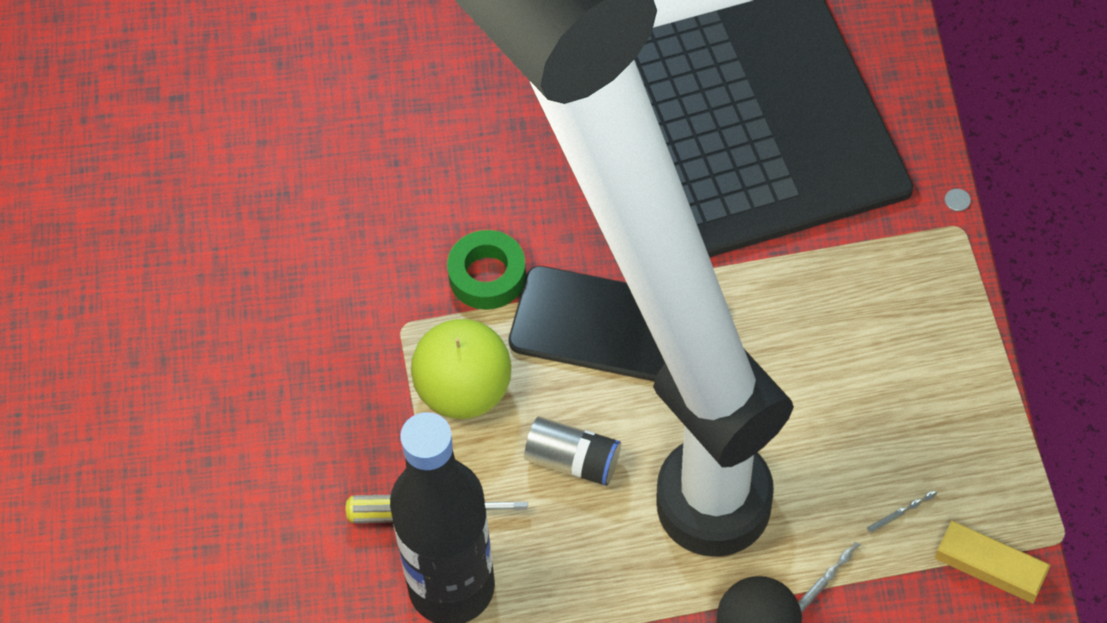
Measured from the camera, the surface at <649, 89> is 1.7 m away.
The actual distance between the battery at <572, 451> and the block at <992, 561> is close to 0.3 m.
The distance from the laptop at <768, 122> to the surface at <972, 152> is 1.1 m.
